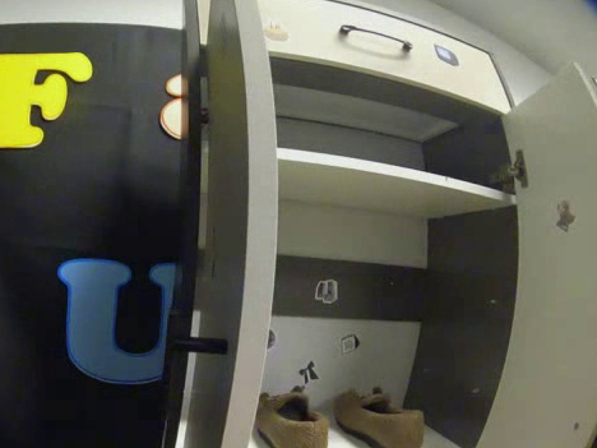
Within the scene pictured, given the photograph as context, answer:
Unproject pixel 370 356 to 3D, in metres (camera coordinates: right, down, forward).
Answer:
(0.166, 0.285, 0.797)

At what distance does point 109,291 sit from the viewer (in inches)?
36.27

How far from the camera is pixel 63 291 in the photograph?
2.814ft

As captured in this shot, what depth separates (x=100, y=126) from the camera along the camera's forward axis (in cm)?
96.8

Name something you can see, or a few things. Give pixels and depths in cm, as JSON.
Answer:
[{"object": "white shoe cabinet", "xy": [365, 186], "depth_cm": 65.6}]

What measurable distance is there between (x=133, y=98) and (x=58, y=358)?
83.1 cm

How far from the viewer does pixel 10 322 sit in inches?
29.93

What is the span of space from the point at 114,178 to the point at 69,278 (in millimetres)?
320

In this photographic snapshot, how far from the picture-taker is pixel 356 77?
62.3 centimetres

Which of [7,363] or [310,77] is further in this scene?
[7,363]

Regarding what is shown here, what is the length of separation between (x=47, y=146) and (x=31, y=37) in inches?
16.76

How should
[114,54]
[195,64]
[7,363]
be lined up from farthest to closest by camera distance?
[114,54]
[7,363]
[195,64]

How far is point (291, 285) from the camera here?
2.485ft

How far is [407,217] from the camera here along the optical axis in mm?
867

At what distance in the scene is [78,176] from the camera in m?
0.916

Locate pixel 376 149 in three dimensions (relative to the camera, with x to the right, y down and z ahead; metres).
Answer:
(0.186, -0.182, 0.886)

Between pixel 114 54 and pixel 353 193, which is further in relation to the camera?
pixel 114 54

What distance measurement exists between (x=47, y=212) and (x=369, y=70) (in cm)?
81.3
